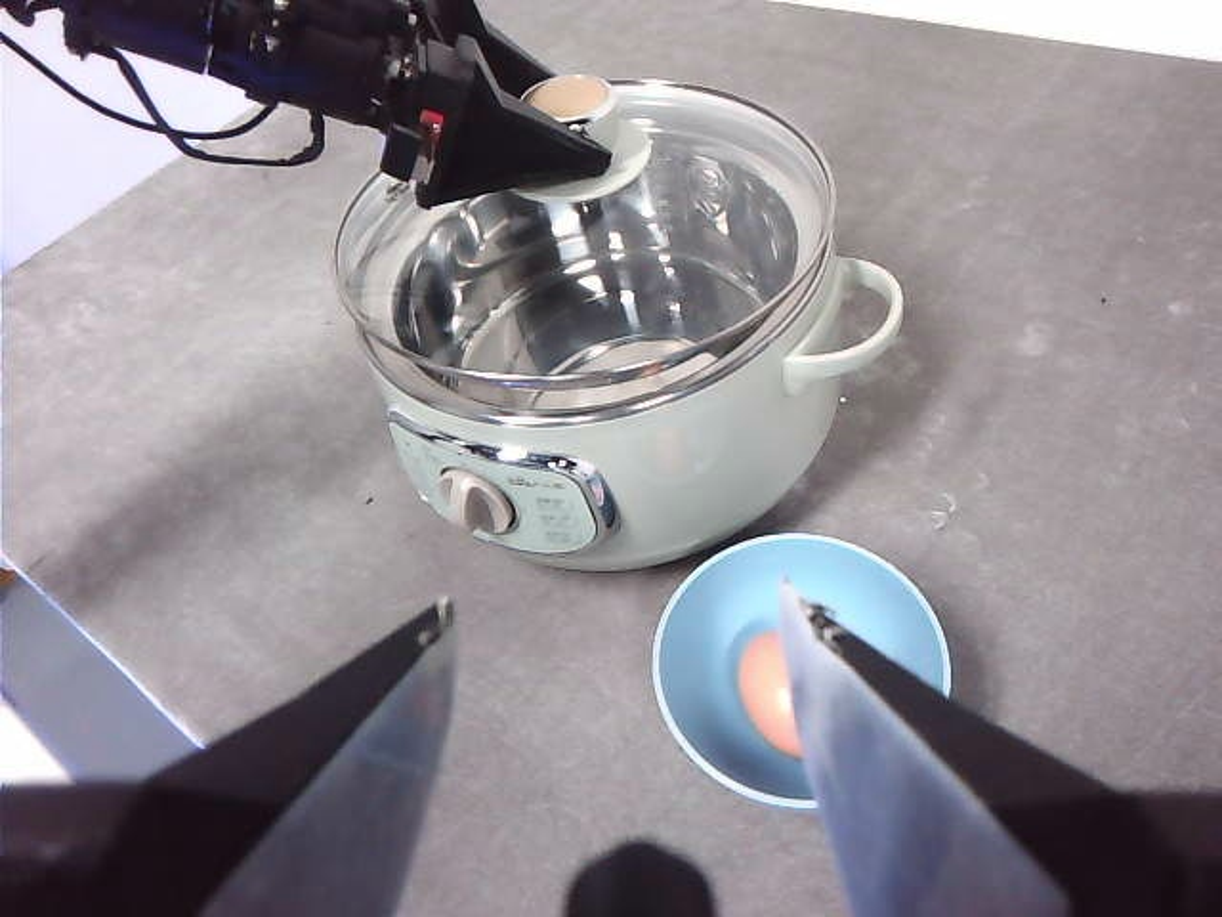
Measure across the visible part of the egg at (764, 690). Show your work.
Actual span: about 4.8 cm
Edge pixels: (755, 637), (774, 748)
Span in pixels = sqrt((774 - 755)^2 + (748 - 637)^2) = 113 px
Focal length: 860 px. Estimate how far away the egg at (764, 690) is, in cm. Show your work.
Distance = focal length * actual span / span in pixels = 860 * 4.8 / 113 = 36.5 cm
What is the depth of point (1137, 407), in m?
0.470
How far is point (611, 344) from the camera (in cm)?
52.9
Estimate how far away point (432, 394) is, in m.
0.376
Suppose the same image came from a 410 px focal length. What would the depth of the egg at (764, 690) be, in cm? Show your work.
Distance = focal length * actual span / span in pixels = 410 * 4.8 / 113 = 17.4 cm
